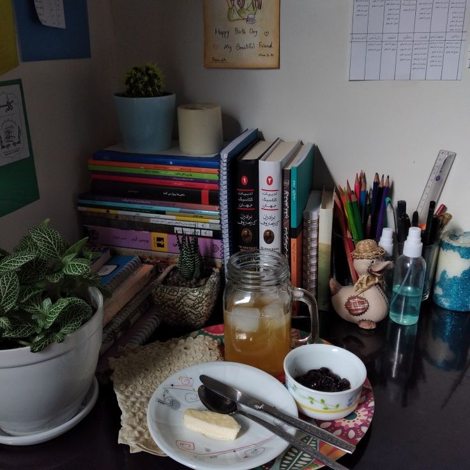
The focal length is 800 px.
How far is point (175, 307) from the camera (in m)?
1.164
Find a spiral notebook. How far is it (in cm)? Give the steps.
Pixel: (227, 188)
Opposite edges: (225, 272), (244, 131)
Apparent size = sqrt((244 - 225)**2 + (272 - 131)**2) = 142 px
Actual size ~ 21.2 cm
Distance from the camera = focal length * actual size / apparent size = 800 * 21.2 / 142 = 119.4 cm
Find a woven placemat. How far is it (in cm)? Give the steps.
Pixel: (149, 377)
Opposite edges: (118, 441), (189, 336)
Apparent size = sqrt((189 - 118)**2 + (441 - 336)**2) = 127 px
Actual size ~ 16.9 cm
Distance from the camera = focal length * actual size / apparent size = 800 * 16.9 / 127 = 106.5 cm
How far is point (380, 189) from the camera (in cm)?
124.8
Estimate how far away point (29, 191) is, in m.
1.151
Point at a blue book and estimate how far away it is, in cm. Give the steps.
Pixel: (158, 157)
Opposite edges: (94, 153), (219, 161)
Apparent size = sqrt((219 - 94)**2 + (161 - 153)**2) = 125 px
Actual size ~ 19.2 cm
Distance from the camera = focal length * actual size / apparent size = 800 * 19.2 / 125 = 122.9 cm
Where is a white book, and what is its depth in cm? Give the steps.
Pixel: (272, 193)
Opposite edges: (267, 248), (278, 138)
Apparent size = sqrt((278 - 267)**2 + (248 - 138)**2) = 111 px
Actual size ~ 16.2 cm
Distance from the camera = focal length * actual size / apparent size = 800 * 16.2 / 111 = 116.8 cm
